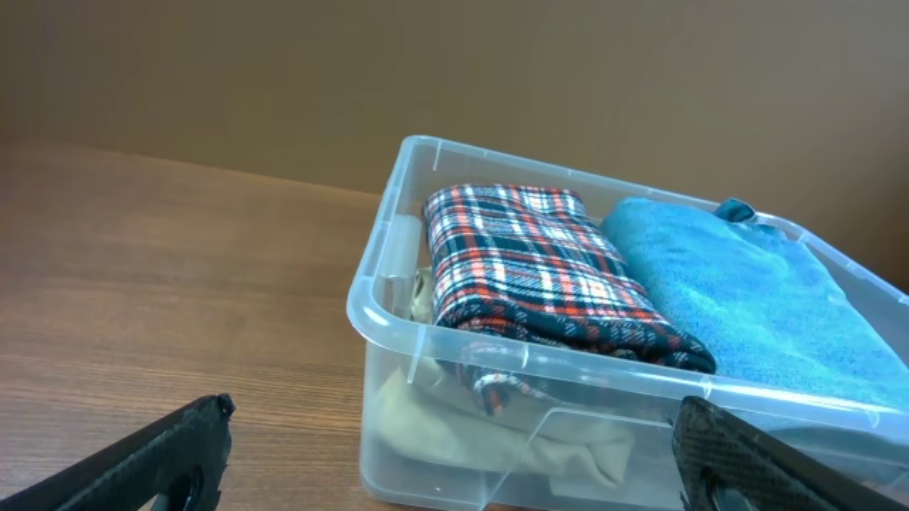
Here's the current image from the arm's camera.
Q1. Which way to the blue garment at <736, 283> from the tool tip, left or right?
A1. right

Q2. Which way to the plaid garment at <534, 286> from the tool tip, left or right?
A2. right

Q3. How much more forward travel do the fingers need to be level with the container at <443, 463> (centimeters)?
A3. 10.2 cm

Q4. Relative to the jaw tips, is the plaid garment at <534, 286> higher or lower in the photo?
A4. higher

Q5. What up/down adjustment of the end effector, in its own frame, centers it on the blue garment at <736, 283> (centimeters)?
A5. 8.7 cm down

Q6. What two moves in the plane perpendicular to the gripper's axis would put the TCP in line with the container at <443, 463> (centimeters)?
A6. 0.6 cm left and 13.7 cm down

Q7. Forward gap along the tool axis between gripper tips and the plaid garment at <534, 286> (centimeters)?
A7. 15.2 cm

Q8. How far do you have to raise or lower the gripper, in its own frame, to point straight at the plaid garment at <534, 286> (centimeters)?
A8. 5.5 cm down

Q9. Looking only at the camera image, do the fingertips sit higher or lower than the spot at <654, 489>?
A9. higher

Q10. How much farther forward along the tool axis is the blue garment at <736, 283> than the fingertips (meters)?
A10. 0.211 m

